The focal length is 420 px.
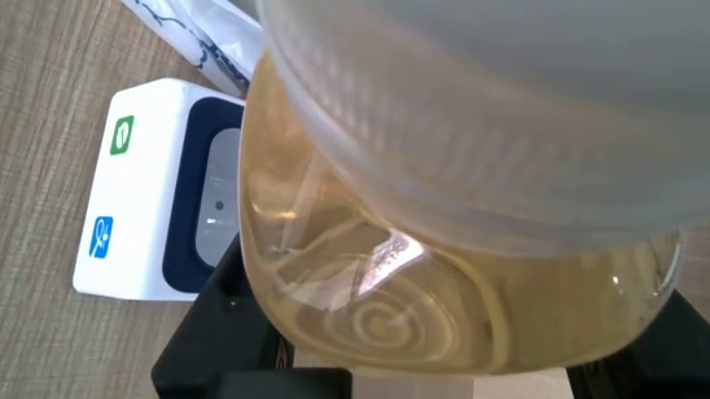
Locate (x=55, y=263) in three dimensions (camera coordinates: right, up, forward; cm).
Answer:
(-13.9, -3.0, 20.4)

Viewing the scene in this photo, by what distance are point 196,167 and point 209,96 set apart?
0.109 ft

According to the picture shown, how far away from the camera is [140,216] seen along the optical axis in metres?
0.181

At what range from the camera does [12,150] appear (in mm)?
192

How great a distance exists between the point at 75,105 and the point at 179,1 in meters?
0.073

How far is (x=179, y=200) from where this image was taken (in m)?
0.185

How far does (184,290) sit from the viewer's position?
0.186 m

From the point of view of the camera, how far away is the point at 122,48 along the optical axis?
0.222m

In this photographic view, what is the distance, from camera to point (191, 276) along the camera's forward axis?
0.617 ft

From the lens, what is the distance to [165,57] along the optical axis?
9.36 inches

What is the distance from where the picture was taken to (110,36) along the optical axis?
219 mm

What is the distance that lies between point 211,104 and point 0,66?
91mm

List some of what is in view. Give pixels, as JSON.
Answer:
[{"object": "bottle", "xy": [482, 201]}]

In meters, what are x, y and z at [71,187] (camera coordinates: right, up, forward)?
(-0.135, 0.006, 0.208)

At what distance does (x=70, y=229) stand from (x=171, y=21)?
11.2cm
